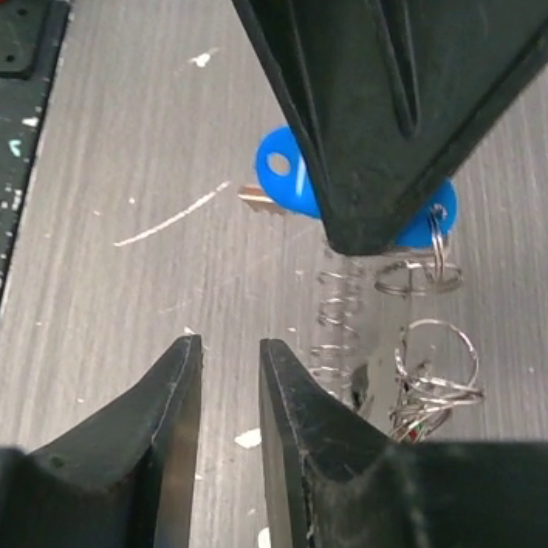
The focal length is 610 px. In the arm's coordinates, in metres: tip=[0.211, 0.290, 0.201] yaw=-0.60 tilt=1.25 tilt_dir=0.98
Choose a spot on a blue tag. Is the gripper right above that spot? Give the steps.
Blue tag: at (282, 171)
Going straight down, the gripper lands at: (241, 442)
Error right in the image ≈ 0.013 m
Error up in the image ≈ 0.039 m
Image right, in the arm's axes = (cos(yaw), sin(yaw)) = (cos(-0.60), sin(-0.60)) = (0.825, -0.565)
Image up, in the arm's axes = (-sin(yaw), cos(yaw)) = (0.565, 0.825)
Move = error right × image right + error up × image up = 0.013 × (0.825, -0.565) + 0.039 × (0.565, 0.825) = (0.033, 0.025) m
New position = tip + move = (0.211, 0.290) + (0.033, 0.025) = (0.244, 0.315) m
Length of the move = √(0.033² + 0.025²) = 0.041 m
Lined up (within 0.02 m)? 0.041 ≥ 0.02, so no
